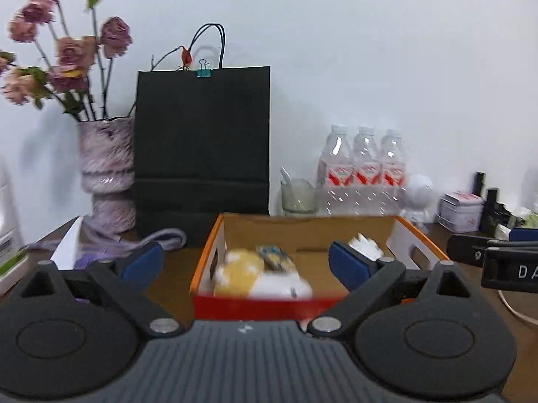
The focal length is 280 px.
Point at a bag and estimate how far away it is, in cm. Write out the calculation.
Position in the image: (201, 132)
Edge pixels: (200, 246), (201, 77)
Size in pixels = √((201 - 200)² + (246 - 77)²) = 169 px
Physical size ≈ 30.8 cm
Depth = focal length · physical size / size in pixels = 280 · 30.8 / 169 = 51.0 cm
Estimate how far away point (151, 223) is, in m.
0.504
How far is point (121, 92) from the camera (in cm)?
57.5
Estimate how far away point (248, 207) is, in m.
0.492
